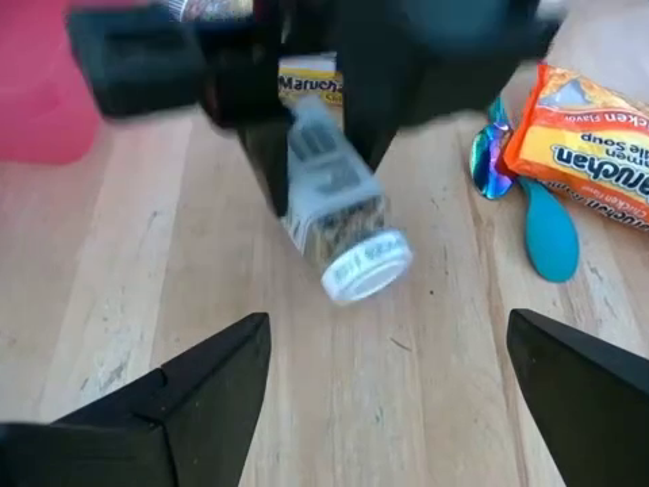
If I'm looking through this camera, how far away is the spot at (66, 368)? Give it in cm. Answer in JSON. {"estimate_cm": 22.2}
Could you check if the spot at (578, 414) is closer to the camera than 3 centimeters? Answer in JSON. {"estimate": false}
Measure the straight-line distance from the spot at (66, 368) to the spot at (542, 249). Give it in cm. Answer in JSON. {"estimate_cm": 27.4}
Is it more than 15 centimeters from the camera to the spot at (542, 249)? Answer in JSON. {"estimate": true}
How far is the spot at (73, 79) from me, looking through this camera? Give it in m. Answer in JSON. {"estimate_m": 0.247}
